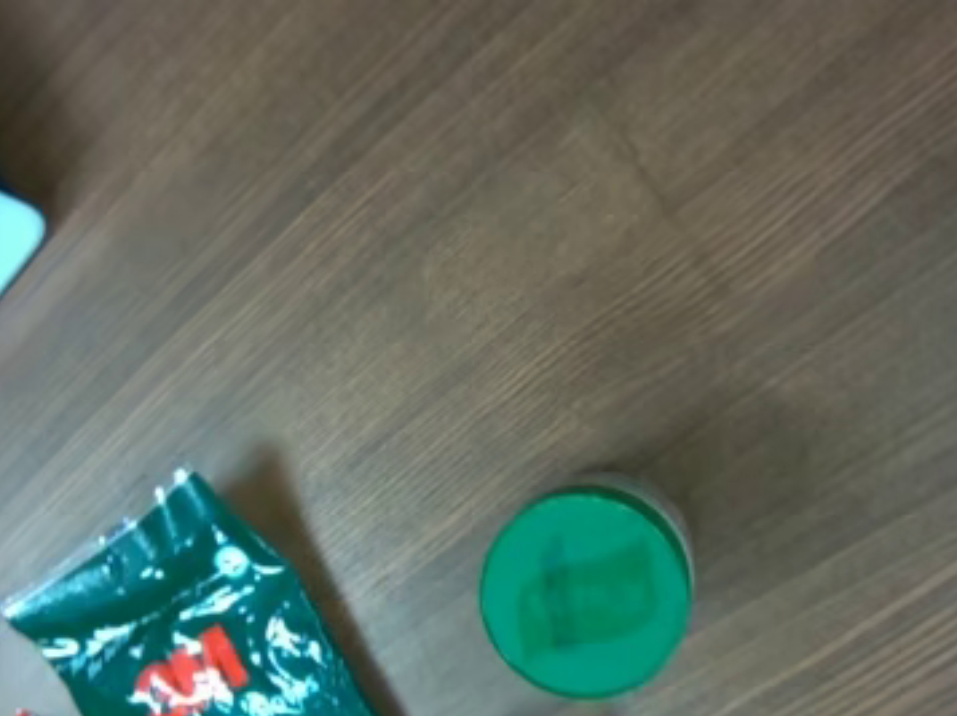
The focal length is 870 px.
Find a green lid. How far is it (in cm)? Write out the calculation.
Pixel: (588, 567)
Opposite edges: (585, 486), (585, 698)
Apparent span = 698 - 486 = 212 px
Actual span ≈ 6.6 cm
Distance from the camera = focal length × actual span / apparent span = 870 × 6.6 / 212 = 27.1 cm
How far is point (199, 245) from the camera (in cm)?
39.1
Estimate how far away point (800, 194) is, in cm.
32.2
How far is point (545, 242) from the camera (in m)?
0.35
